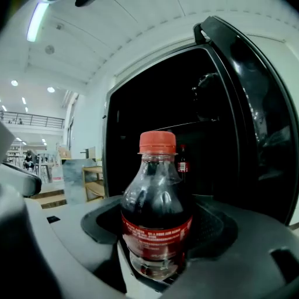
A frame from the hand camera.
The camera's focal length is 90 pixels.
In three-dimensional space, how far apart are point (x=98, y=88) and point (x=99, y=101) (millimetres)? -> Just about 504 millimetres.
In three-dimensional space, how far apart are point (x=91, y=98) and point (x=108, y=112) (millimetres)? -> Just about 2275 millimetres.
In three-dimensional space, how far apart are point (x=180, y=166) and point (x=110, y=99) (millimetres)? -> Just about 389 millimetres.
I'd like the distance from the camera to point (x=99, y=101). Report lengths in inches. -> Depth: 58.2 inches.
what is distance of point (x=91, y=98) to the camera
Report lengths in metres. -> 1.797 metres.
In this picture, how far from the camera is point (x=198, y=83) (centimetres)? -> Depth: 15.2 centimetres.
